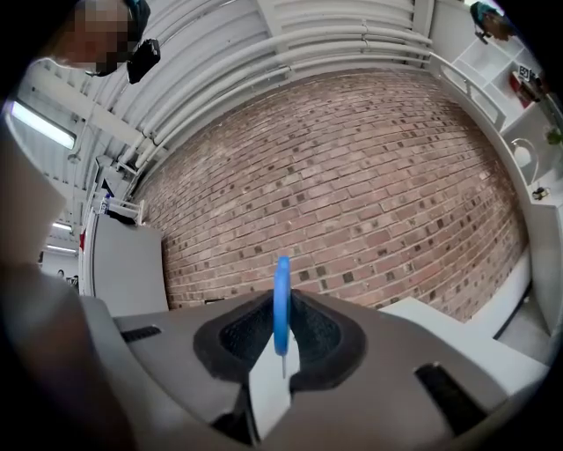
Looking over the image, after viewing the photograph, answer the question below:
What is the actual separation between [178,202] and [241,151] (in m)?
0.691

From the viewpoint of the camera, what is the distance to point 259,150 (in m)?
0.796

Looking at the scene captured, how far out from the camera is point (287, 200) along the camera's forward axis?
661mm

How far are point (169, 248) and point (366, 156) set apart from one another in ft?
4.929

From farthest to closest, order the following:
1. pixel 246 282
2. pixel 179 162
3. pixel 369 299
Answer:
1. pixel 179 162
2. pixel 246 282
3. pixel 369 299

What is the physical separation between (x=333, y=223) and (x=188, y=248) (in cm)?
92.8

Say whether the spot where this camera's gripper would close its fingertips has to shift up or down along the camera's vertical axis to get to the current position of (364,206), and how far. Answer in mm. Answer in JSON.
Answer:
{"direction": "up", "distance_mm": 139}

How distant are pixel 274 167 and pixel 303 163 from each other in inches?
6.62

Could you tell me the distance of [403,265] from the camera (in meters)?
0.447

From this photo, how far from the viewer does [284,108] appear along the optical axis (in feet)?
2.755

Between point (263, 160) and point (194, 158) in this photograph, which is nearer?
point (263, 160)

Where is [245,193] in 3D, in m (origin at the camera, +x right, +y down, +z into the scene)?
(-0.217, -0.187, 0.746)

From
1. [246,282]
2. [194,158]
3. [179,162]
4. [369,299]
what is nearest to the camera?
[369,299]

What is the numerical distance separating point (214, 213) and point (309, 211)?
1.928ft

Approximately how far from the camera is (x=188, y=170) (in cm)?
100.9

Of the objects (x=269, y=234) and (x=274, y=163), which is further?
(x=274, y=163)

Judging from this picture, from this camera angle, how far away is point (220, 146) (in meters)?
0.937

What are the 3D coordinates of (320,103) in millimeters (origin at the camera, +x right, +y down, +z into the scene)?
(278, -902, 759)

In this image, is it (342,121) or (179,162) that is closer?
(342,121)

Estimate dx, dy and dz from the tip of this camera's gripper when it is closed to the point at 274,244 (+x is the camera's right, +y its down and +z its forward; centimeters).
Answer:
(-3.2, 3.9, 52.5)

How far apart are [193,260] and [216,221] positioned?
0.313 meters

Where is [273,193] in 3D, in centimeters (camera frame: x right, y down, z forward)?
(-5.3, -17.0, 69.2)

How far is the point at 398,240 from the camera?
18.66 inches

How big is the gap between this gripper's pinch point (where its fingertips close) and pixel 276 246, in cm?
52.3

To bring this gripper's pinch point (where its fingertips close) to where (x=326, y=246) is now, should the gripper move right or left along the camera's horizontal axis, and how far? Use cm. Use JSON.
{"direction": "right", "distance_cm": 19.9}

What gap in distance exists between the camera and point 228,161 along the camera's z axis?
0.859 metres

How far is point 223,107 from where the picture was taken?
1050mm
